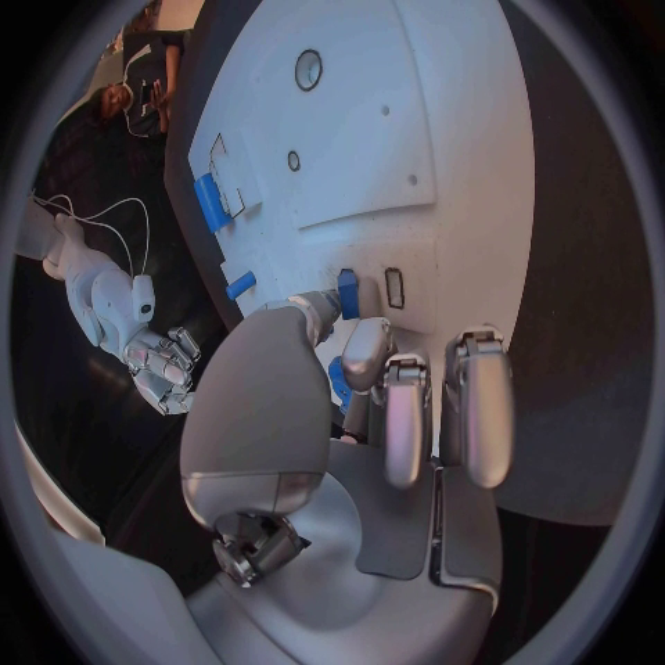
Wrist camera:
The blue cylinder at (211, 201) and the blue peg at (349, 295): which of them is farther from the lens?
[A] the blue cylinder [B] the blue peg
A
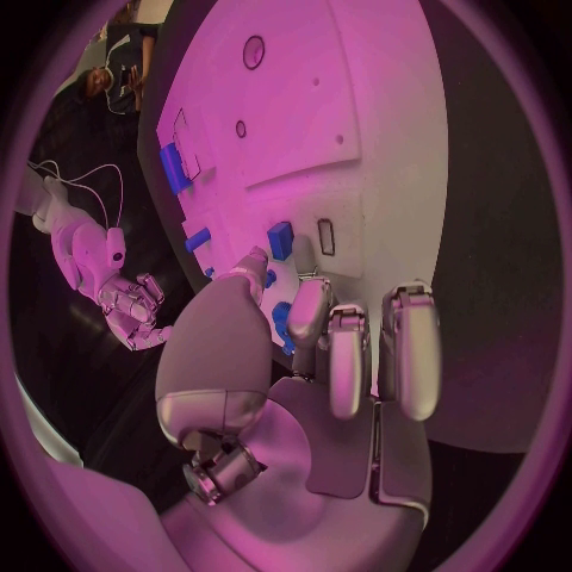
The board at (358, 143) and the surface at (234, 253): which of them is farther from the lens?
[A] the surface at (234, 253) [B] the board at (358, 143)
A
